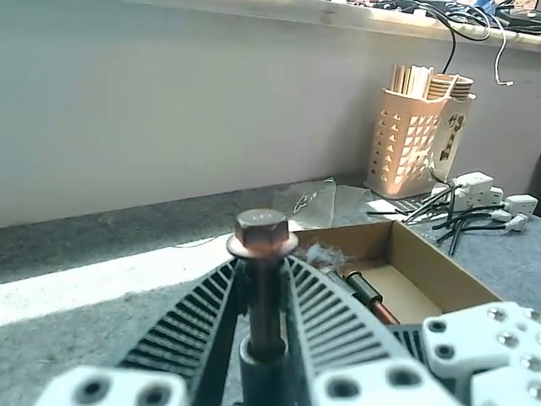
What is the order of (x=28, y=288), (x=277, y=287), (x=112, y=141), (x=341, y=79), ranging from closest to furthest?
(x=277, y=287) → (x=28, y=288) → (x=112, y=141) → (x=341, y=79)

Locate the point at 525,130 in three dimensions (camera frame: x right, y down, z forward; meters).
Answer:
(0.676, -0.190, 1.015)

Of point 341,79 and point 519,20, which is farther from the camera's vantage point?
point 519,20

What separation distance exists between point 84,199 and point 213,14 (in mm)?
277

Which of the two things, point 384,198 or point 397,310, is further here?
point 384,198

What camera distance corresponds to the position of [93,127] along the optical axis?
445 millimetres

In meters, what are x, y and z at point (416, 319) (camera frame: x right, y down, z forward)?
(0.134, 0.108, 0.353)

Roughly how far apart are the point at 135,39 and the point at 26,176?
19.7cm

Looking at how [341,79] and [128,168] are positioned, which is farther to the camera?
[341,79]

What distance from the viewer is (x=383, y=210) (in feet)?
1.896

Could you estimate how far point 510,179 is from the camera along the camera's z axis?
107.9 centimetres

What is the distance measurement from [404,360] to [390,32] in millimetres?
649

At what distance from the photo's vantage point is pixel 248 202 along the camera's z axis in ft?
1.815

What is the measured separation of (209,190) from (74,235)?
190mm

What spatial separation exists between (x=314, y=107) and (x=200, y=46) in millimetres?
210

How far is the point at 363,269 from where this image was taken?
0.419 meters

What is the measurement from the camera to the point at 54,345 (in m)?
0.291

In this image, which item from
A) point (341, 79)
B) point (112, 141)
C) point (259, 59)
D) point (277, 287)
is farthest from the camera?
point (341, 79)

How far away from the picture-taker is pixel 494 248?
50.0 cm

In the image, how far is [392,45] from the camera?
0.652m

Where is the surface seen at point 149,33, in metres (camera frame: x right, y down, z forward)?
(-0.140, -0.195, 0.441)

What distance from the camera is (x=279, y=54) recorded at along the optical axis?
542mm

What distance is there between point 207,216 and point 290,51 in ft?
0.873
